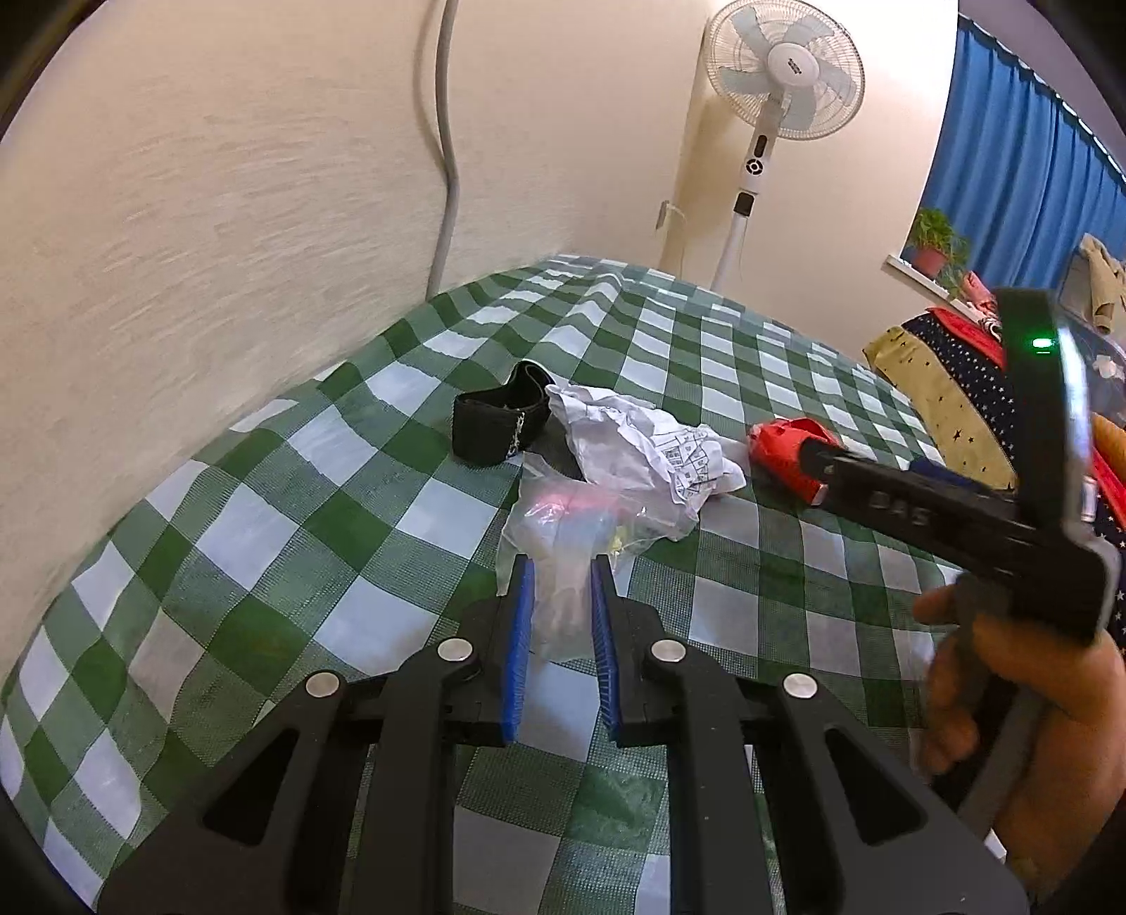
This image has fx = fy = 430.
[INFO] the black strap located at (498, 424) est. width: 1.3 in
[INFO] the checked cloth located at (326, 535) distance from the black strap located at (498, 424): 3.4 in
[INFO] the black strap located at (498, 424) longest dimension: 2.0 in
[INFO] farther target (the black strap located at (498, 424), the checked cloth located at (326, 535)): the black strap
